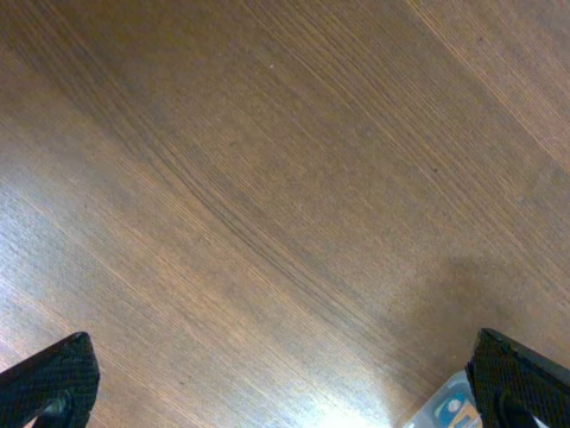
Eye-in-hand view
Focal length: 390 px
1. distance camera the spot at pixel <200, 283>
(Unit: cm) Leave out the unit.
38.1
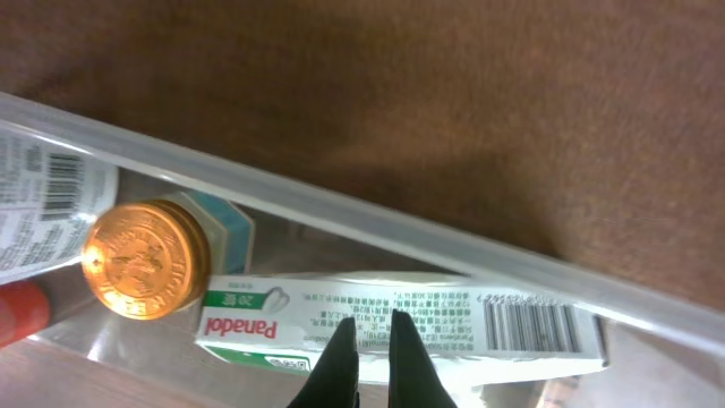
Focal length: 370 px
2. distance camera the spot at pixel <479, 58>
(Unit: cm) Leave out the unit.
15.7
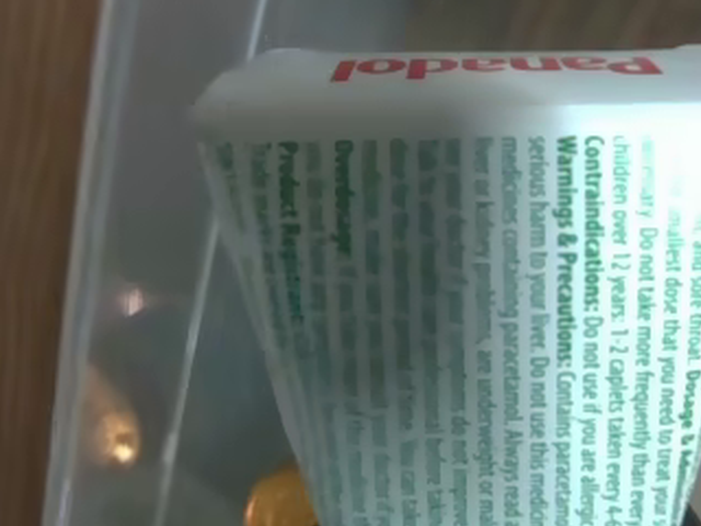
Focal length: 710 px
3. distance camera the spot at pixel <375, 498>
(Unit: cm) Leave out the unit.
6.9
